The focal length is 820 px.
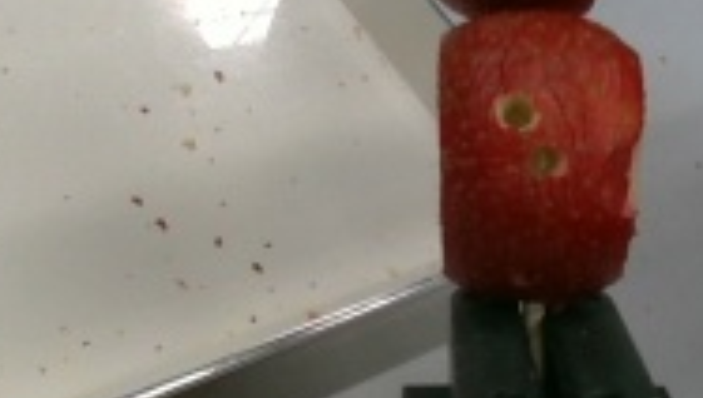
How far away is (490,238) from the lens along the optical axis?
0.085m

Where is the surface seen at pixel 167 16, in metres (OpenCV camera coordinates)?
(-0.042, -0.042, 0.201)

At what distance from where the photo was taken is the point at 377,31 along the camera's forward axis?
212mm

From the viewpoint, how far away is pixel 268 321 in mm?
151

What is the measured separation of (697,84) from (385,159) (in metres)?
0.116

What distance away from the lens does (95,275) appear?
150 mm

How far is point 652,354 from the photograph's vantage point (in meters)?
0.170

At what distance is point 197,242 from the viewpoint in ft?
0.523

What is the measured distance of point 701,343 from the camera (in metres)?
0.175

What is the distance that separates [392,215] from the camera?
17.6 cm

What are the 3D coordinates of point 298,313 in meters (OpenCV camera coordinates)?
(-0.010, 0.022, 0.154)

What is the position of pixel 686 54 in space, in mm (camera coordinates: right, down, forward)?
(106, -46, 254)

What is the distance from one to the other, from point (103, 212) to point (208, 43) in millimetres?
56

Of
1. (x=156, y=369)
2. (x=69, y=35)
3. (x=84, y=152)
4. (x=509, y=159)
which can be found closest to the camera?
(x=509, y=159)

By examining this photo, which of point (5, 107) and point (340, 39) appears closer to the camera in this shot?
point (5, 107)

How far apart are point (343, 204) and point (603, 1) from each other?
5.37 inches

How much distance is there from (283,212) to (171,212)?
22 millimetres

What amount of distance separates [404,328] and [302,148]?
0.157 ft

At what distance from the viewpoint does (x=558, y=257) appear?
0.085 metres

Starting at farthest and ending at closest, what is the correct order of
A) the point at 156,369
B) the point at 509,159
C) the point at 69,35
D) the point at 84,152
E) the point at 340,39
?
the point at 340,39 > the point at 69,35 > the point at 84,152 > the point at 156,369 > the point at 509,159

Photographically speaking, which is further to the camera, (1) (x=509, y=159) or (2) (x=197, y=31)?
(2) (x=197, y=31)

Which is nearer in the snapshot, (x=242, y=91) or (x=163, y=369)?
(x=163, y=369)
